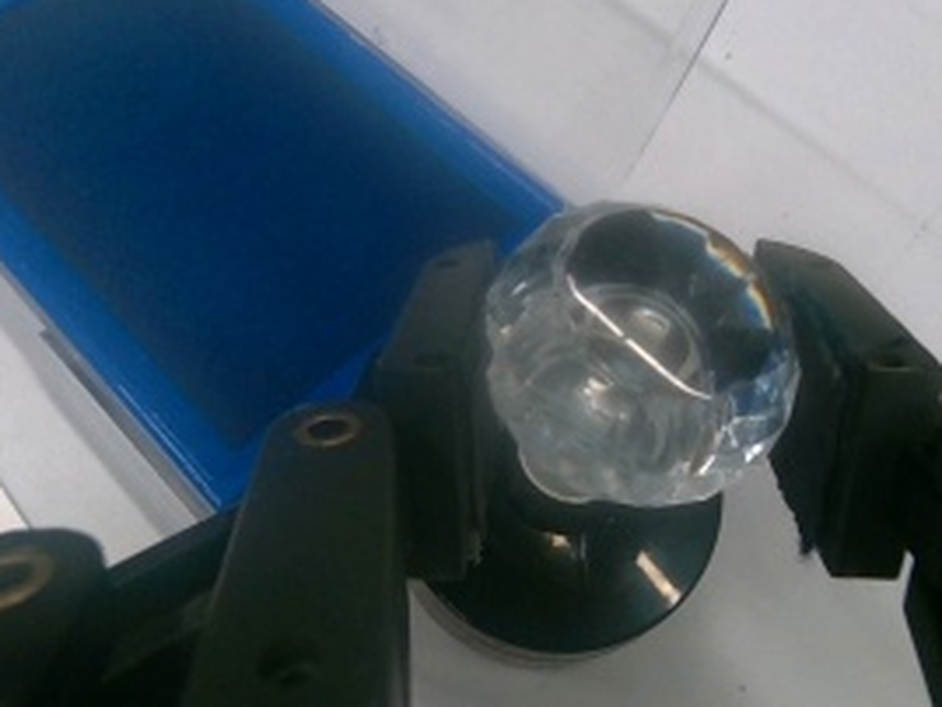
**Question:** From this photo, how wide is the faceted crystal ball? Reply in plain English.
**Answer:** Approximately 35 millimeters.

